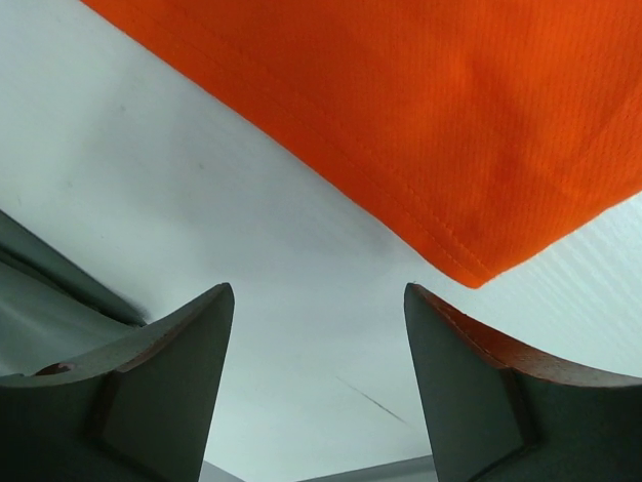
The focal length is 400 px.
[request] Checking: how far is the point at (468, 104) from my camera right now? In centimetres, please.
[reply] 11.3 centimetres
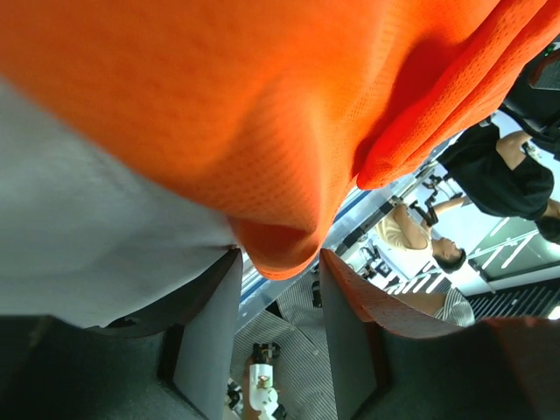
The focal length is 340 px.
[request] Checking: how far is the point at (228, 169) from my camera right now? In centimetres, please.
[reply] 7.9 centimetres
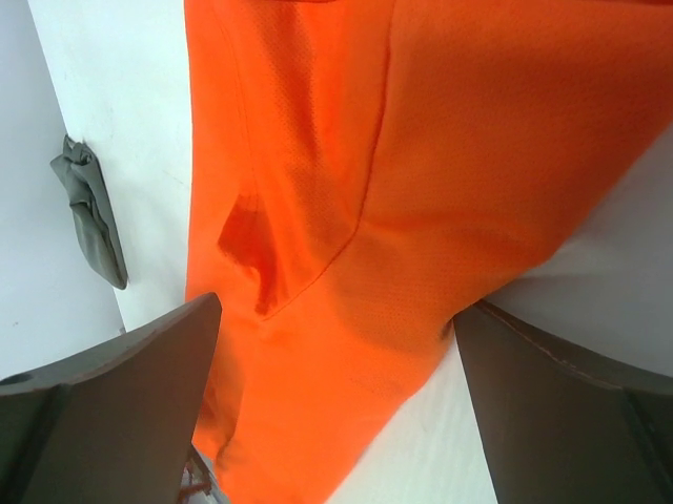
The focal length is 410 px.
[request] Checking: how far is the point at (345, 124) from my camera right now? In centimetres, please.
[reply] 15.7 centimetres
